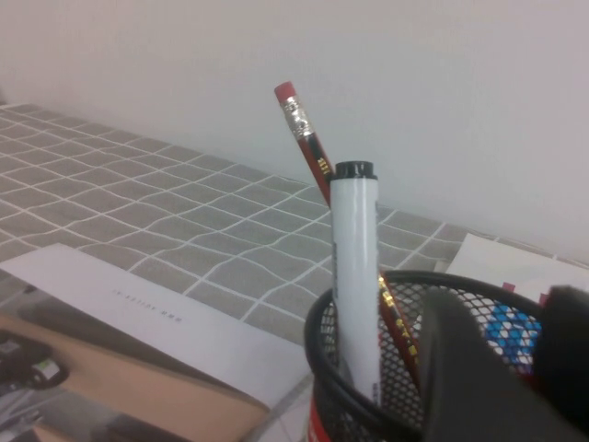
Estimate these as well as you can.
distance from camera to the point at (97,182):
54.6 centimeters
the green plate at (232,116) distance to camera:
Can't see any green plate
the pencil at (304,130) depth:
19.0 centimeters
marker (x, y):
(354,276)
